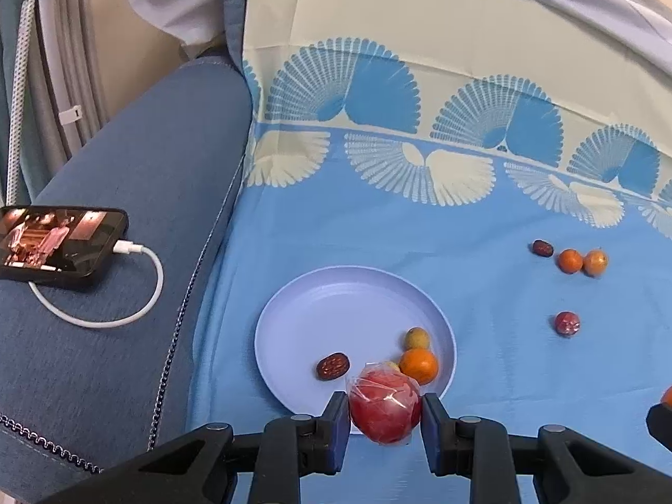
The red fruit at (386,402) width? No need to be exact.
3 cm.
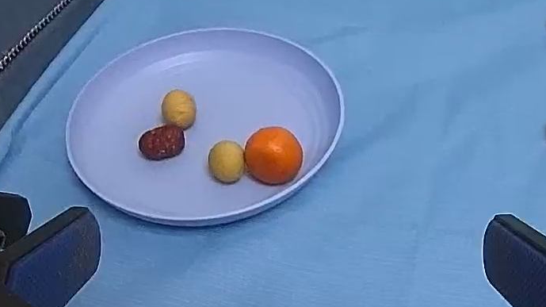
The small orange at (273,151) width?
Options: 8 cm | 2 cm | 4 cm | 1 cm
4 cm
